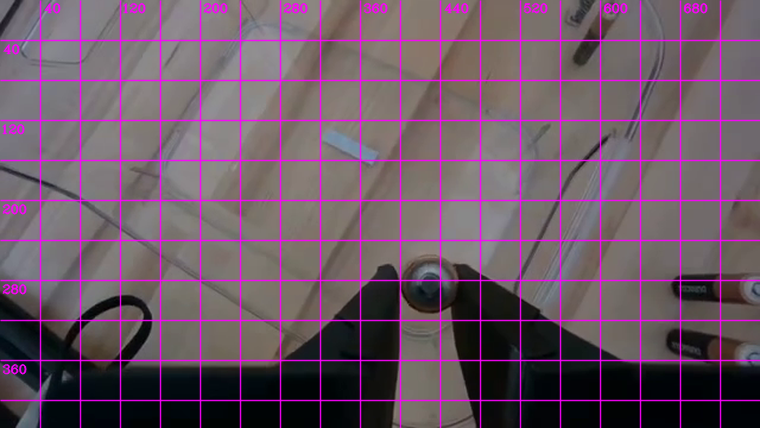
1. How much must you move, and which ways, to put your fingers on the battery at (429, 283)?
0.1 cm right / 0.8 cm up / 1.4 cm back
